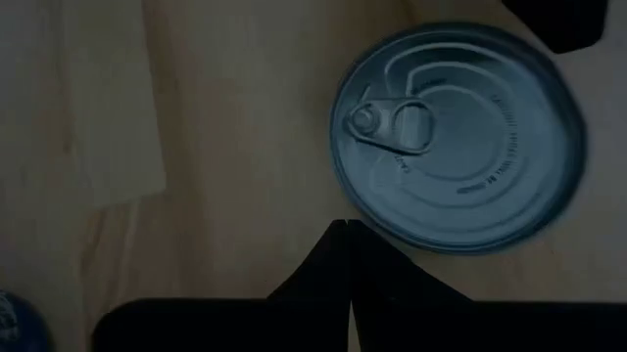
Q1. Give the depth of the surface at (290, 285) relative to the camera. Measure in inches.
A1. 2.4

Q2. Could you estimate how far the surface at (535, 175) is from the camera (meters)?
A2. 0.102

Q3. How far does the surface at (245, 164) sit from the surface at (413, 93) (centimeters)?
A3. 7.8

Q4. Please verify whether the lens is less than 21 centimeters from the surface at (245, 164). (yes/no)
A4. yes

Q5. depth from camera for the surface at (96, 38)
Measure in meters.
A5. 0.172

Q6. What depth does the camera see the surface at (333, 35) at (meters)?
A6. 0.158

